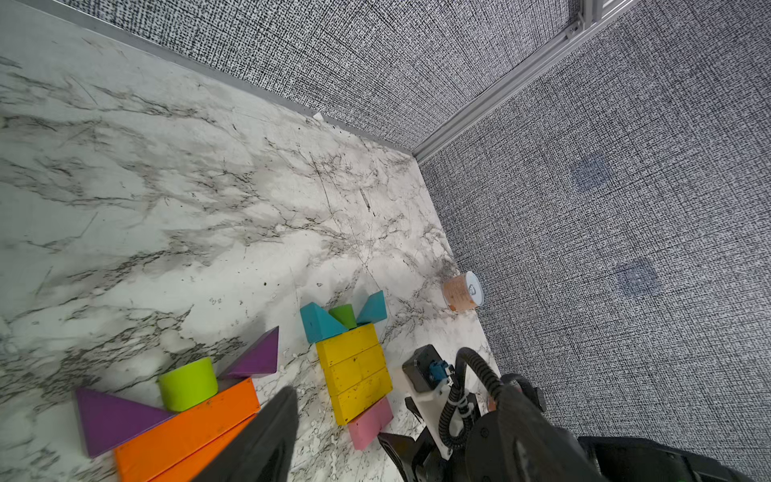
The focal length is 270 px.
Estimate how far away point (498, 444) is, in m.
0.174
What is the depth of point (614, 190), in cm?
55.6
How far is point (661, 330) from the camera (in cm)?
52.5
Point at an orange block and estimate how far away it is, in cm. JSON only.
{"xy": [167, 444], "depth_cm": 18.8}
